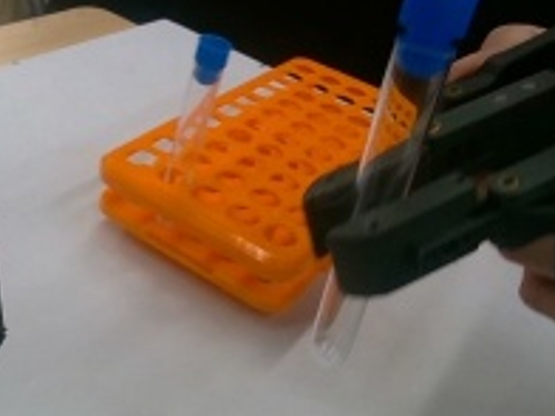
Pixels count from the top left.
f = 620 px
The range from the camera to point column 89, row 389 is 0.264 meters.
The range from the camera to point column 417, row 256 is 0.160 meters.
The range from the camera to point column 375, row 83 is 1.188 meters.
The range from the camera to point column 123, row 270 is 0.328 meters.
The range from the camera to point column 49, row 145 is 0.405 meters.
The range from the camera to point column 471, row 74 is 0.208 meters.
